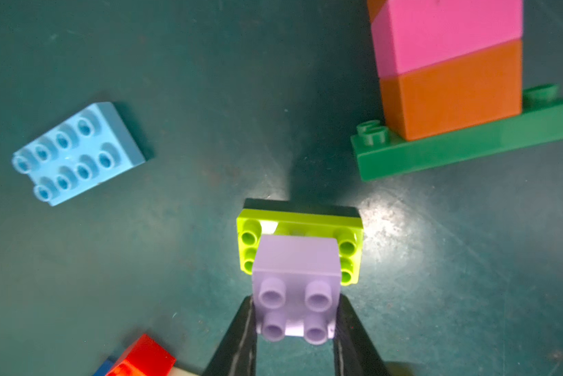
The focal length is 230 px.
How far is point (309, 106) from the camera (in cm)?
10.6
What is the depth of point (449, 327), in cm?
13.4
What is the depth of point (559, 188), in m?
0.101
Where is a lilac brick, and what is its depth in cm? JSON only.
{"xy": [296, 266], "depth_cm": 8.5}
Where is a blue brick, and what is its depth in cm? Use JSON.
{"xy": [87, 150], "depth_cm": 11.9}
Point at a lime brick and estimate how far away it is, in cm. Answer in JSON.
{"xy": [258, 222], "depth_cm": 11.3}
